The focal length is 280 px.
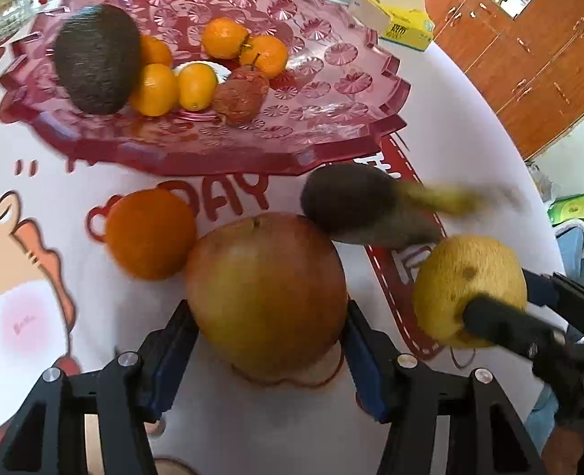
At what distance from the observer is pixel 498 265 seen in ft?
0.36

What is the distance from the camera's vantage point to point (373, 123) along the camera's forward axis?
5.15 inches

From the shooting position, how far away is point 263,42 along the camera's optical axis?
177mm

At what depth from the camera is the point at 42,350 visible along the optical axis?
9.2 centimetres

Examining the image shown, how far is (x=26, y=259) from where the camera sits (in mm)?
103

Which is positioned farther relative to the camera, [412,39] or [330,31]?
[412,39]

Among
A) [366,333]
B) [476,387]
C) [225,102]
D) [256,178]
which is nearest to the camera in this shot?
[476,387]

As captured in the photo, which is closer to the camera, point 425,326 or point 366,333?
point 366,333

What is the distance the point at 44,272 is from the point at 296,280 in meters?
0.14

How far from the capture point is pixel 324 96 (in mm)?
186

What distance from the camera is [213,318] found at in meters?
0.08

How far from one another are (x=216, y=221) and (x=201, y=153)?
0.229 ft

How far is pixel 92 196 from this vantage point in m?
0.13

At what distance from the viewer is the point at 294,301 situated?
3.25 inches

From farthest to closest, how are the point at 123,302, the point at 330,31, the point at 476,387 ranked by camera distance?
1. the point at 330,31
2. the point at 123,302
3. the point at 476,387

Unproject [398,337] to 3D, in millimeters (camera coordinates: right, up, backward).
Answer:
(73, -67, -169)

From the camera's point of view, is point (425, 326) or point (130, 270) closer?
point (130, 270)

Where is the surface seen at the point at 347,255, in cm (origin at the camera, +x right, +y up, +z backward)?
(3.6, -1.1, -17.7)

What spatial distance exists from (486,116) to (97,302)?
2.077ft

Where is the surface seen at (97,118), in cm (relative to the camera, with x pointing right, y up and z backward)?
(-10.2, 6.4, -11.1)

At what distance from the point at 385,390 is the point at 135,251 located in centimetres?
10.4

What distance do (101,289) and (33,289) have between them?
45 millimetres

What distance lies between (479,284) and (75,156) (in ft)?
0.56
